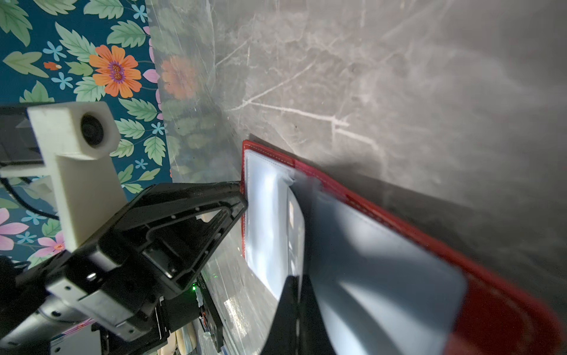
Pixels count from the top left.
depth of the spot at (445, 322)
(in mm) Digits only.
65
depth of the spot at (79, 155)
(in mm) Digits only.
118
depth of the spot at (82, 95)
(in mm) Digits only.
466
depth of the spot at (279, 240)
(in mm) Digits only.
136
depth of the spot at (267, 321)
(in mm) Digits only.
189
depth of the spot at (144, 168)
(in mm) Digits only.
577
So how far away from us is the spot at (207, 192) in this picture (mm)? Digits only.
157
